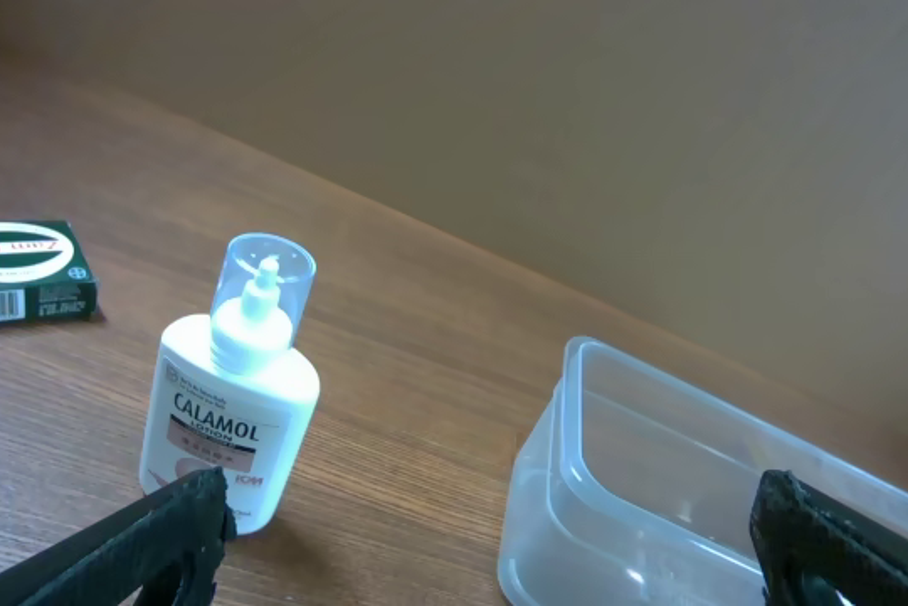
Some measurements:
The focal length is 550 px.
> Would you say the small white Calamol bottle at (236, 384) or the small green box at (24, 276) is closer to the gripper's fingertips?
the small white Calamol bottle
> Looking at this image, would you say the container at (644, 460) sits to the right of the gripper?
yep
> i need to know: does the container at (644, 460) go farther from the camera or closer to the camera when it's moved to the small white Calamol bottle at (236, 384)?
closer
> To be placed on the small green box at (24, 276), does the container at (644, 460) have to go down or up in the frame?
up
